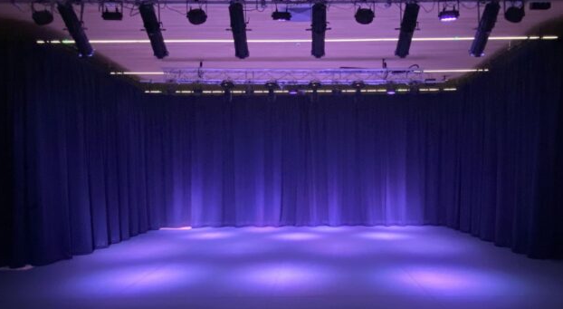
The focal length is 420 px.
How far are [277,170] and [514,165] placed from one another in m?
6.32

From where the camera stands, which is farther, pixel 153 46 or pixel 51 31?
pixel 51 31

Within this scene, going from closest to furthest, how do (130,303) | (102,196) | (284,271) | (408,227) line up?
(130,303), (284,271), (102,196), (408,227)

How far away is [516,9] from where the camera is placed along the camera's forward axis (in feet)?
17.0

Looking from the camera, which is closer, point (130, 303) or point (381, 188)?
point (130, 303)

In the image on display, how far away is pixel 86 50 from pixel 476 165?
336 inches

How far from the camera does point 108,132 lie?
32.6ft

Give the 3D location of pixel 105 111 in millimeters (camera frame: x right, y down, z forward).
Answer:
(-3986, -985, 9931)

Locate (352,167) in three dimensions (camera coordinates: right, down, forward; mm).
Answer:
(2074, 369, 12226)

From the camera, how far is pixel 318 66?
32.4 feet

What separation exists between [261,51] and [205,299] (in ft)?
16.2

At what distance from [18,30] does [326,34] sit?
5228 millimetres

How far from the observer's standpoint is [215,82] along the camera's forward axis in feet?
35.3

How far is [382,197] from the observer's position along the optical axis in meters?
12.1

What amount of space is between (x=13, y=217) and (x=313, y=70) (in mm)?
6632

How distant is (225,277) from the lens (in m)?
6.53

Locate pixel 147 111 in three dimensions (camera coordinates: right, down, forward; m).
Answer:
(-3.76, -1.22, 12.20)

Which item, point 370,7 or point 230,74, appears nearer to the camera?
point 370,7

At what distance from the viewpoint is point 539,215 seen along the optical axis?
7.29 meters

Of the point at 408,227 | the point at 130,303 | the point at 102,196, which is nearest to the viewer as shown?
the point at 130,303

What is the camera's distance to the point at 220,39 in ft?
25.4

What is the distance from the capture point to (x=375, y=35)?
7.37m

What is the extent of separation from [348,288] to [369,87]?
294 inches
